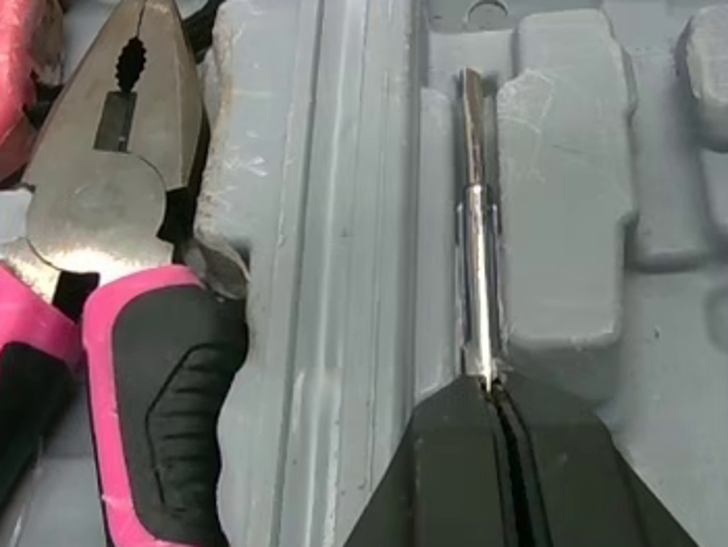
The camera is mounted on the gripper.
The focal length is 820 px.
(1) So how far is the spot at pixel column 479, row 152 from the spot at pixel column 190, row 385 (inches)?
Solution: Roughly 2.2 in in a straight line.
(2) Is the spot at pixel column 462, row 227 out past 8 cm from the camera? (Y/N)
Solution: Y.
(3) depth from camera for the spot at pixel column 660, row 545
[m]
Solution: The depth is 0.065 m.
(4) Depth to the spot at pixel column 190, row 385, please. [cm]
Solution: Roughly 11.2 cm.
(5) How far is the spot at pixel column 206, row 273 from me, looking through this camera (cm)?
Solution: Maybe 13.0 cm.
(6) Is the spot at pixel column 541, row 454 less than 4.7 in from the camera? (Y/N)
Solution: Y.
